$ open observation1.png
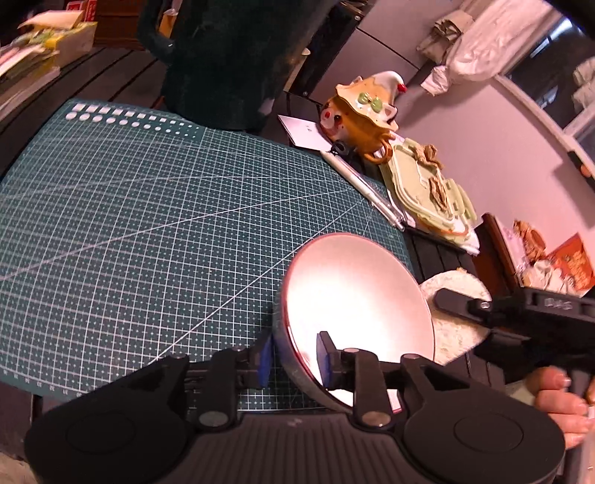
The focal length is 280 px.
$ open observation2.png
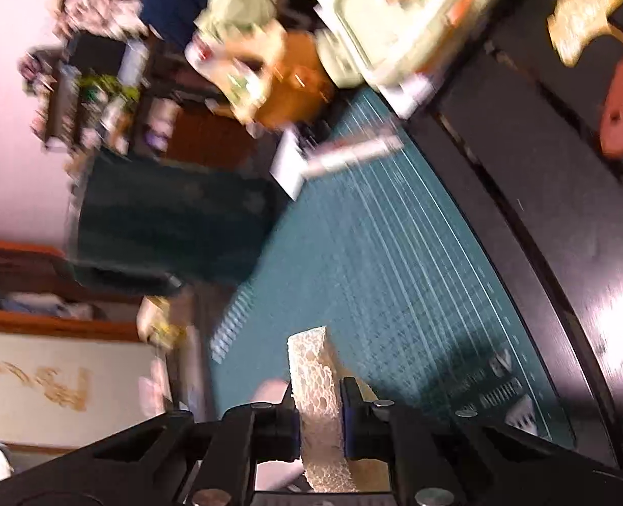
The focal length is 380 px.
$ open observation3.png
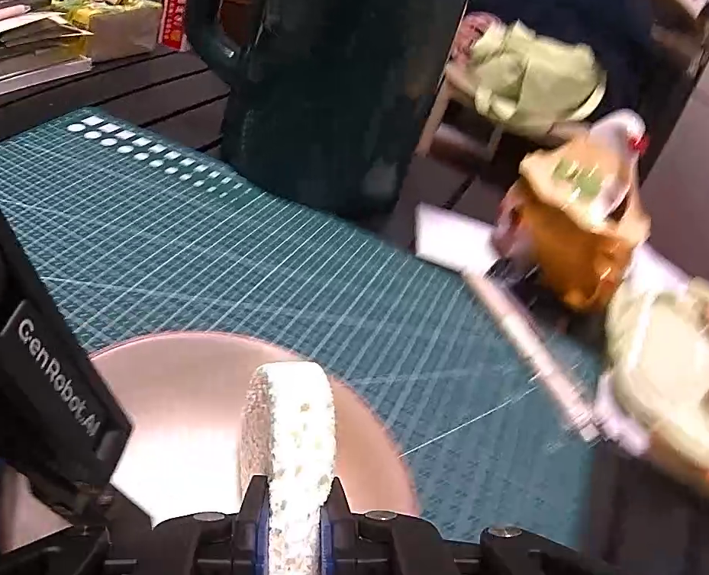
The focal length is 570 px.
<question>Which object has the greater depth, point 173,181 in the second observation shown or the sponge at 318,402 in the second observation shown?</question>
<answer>Looks like point 173,181 in the second observation shown.</answer>
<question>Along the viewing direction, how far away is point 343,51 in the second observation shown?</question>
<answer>Around 29.9 cm.</answer>
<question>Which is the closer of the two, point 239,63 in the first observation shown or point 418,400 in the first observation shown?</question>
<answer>Should be point 418,400 in the first observation shown.</answer>
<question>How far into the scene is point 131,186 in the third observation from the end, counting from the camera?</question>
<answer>Point 131,186 in the third observation from the end sits about 19.3 cm away.</answer>
